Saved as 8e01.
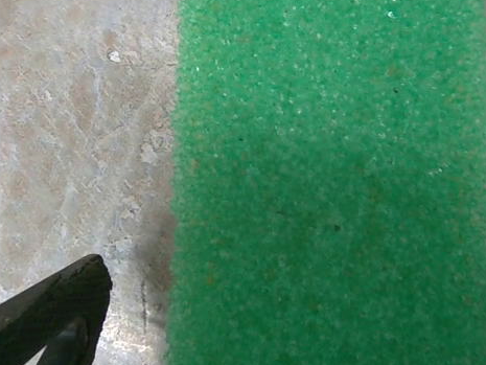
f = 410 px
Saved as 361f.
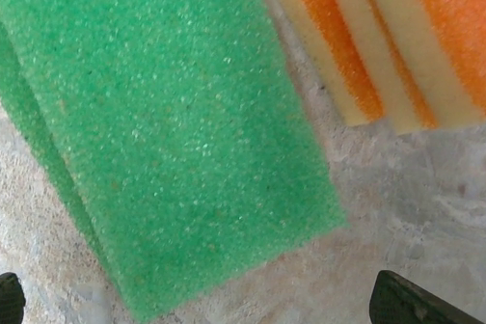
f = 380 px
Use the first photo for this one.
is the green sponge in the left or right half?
right
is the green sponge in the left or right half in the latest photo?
left
